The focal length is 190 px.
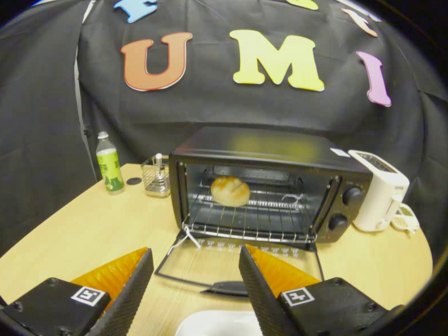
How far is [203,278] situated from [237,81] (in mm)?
659

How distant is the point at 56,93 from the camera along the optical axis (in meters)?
0.480

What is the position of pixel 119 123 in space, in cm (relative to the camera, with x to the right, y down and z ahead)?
(-42.6, -22.3, 66.5)

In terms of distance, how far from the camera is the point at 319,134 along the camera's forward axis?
0.616 metres

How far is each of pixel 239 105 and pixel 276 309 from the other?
0.645 metres

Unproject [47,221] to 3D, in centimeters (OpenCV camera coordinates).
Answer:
(-49.0, 16.1, 31.8)

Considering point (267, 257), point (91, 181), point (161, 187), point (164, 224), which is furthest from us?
point (91, 181)

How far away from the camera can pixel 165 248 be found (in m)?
0.305

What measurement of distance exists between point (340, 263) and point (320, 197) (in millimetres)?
165

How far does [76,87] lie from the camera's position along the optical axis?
0.573 metres

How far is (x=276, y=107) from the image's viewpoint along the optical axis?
1.985 feet

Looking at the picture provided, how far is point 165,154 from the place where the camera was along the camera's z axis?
0.700m

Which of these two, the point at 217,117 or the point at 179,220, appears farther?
the point at 217,117

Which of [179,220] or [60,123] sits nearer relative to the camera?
[179,220]

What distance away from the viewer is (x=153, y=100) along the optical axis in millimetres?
628

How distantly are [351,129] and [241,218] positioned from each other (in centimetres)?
61.6

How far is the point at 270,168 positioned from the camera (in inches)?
10.07

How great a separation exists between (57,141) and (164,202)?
1.953 feet

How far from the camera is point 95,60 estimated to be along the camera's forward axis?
536mm

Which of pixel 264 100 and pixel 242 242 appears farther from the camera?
pixel 264 100

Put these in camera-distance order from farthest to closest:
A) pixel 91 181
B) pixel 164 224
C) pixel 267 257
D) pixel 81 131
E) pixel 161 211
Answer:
pixel 91 181
pixel 81 131
pixel 161 211
pixel 164 224
pixel 267 257

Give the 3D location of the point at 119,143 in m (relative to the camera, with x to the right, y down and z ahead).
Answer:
(-0.446, -0.131, 0.710)

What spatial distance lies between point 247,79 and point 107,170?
1.856 feet
